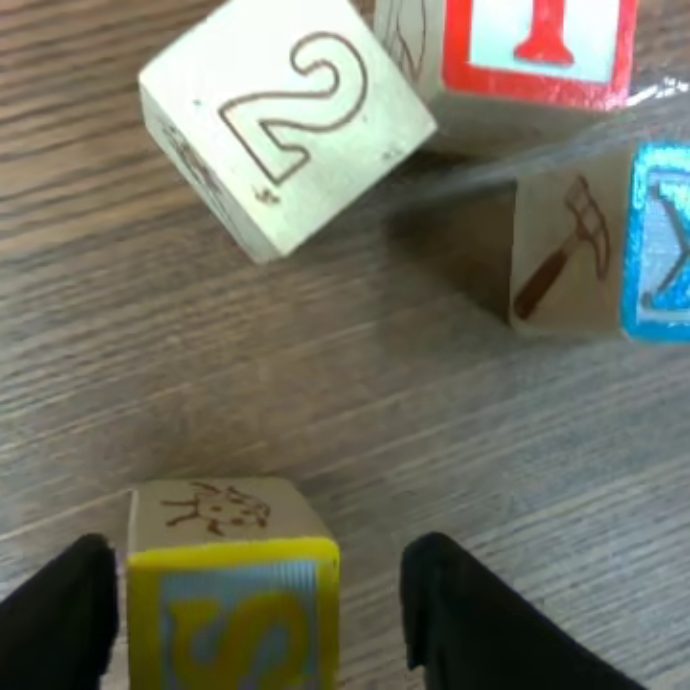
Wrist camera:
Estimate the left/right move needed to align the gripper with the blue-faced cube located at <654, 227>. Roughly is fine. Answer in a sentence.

Seen from the wrist camera, the blue-faced cube located at <654, 227> is offset from the fingertips by 6 cm right.

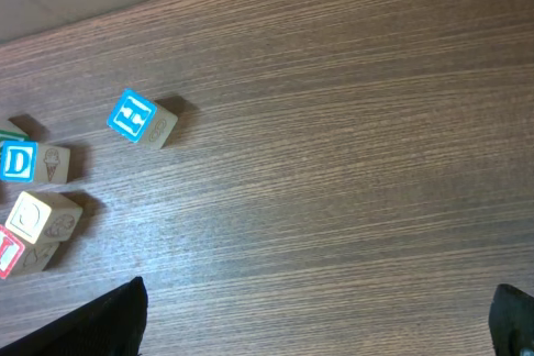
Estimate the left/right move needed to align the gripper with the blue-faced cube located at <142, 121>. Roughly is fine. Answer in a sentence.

Seen from the wrist camera, the blue-faced cube located at <142, 121> is offset from the fingertips by 13 cm left.

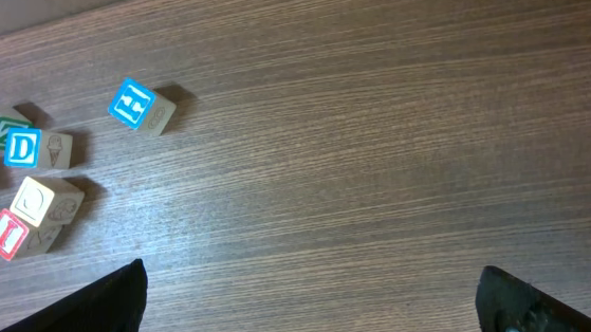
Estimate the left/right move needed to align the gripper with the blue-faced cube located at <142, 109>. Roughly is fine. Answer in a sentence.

Seen from the wrist camera, the blue-faced cube located at <142, 109> is offset from the fingertips by 13 cm left.

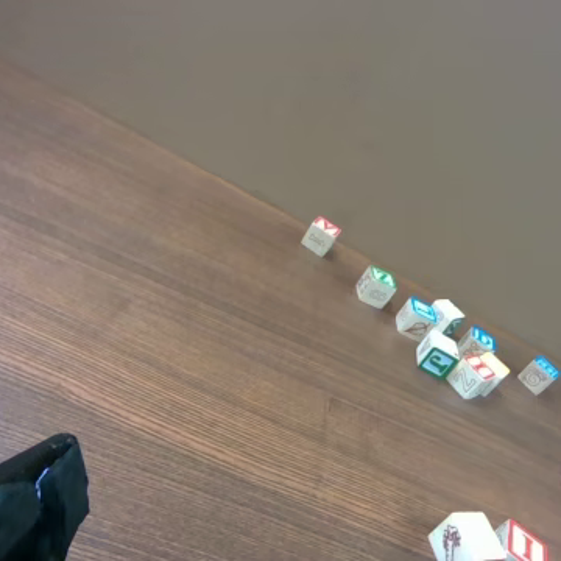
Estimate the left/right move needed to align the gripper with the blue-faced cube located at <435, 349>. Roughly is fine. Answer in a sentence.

Seen from the wrist camera, the blue-faced cube located at <435, 349> is offset from the fingertips by 10 cm right.

